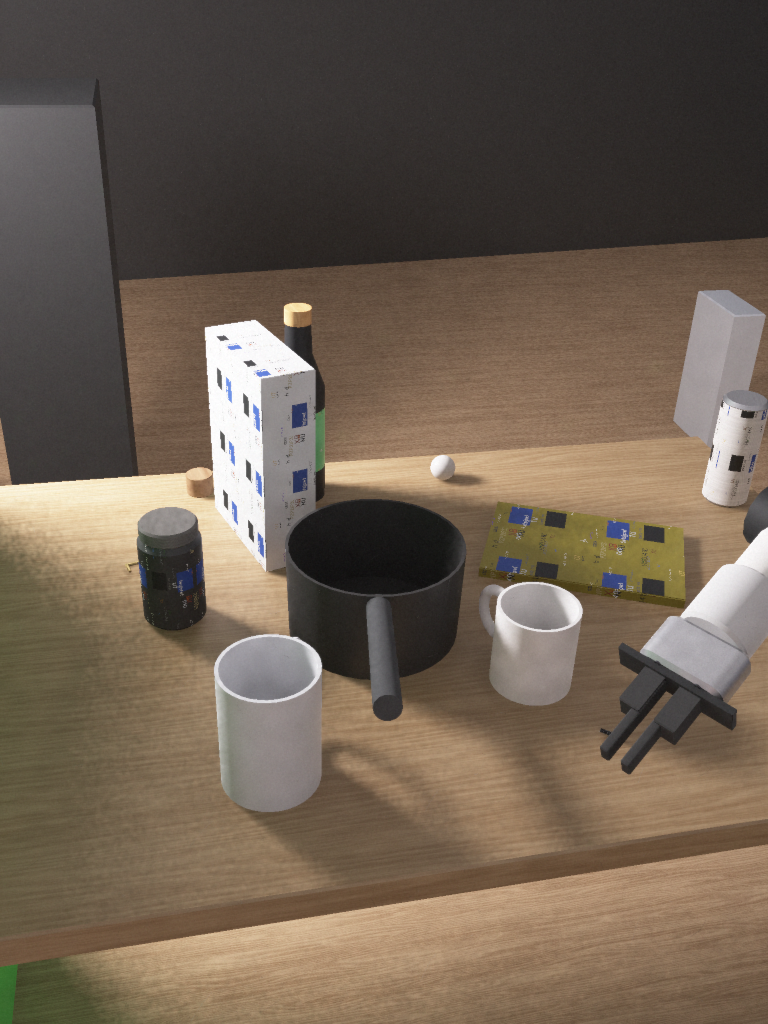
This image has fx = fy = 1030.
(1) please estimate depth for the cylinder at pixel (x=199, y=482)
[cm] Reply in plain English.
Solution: Its depth is about 120.2 centimetres.
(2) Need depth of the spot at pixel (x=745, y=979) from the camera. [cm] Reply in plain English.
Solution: Close to 155.5 centimetres.
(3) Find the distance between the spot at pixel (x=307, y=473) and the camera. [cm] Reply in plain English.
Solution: Around 104.9 centimetres.
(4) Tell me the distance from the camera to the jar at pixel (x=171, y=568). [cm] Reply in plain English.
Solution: Somewhere near 95.0 centimetres.
